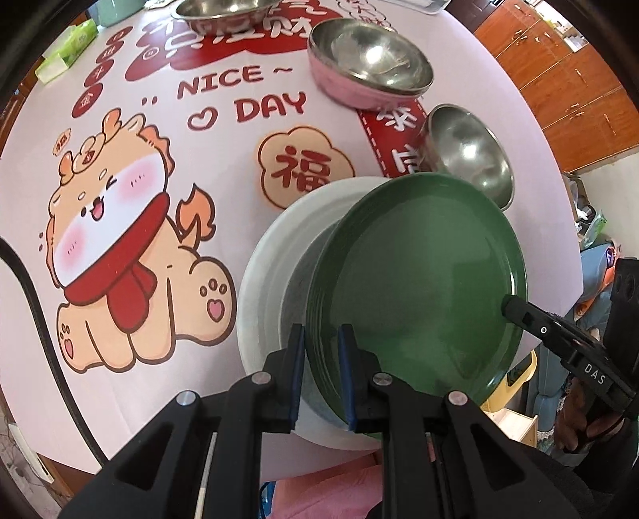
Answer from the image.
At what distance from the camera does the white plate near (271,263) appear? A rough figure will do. Around 16 cm.
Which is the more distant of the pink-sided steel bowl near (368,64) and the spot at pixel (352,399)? The pink-sided steel bowl near (368,64).
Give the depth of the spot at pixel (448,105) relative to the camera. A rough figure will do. Around 17 cm.
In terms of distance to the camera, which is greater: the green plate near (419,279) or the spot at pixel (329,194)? The spot at pixel (329,194).
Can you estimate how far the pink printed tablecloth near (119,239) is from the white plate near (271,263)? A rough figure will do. Around 14 cm.
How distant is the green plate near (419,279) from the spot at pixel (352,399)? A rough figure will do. Around 10 cm.
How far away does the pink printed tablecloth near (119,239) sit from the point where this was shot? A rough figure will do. Around 16 cm.
